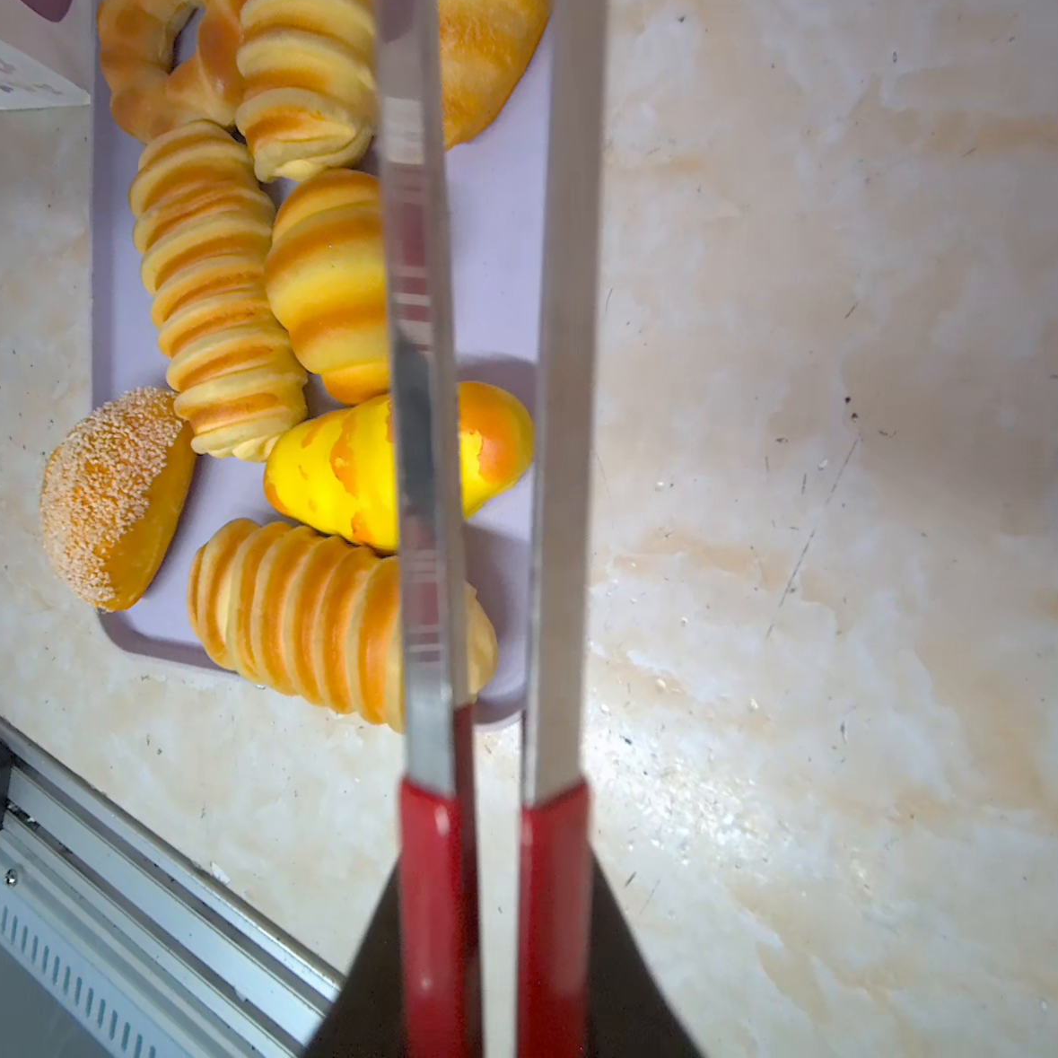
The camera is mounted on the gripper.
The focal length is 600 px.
Question: If the yellow bun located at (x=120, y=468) were pushed a little toward the right edge of the frame, would it get farther from the centre?
Answer: no

Question: If the photo were rotated 90 degrees clockwise, which would be further right: the yellow bun or the short ridged loaf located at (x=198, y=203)?
Answer: the short ridged loaf

Question: If the items were numbered upward starting from the bottom of the picture, which of the short ridged loaf or the yellow bun gets the larger number?
Answer: the short ridged loaf

Question: A vertical line starts at the photo's centre and slides sideways. To reach a side edge without ever crossing the yellow bun, which way should it slide, right or left?
Answer: right

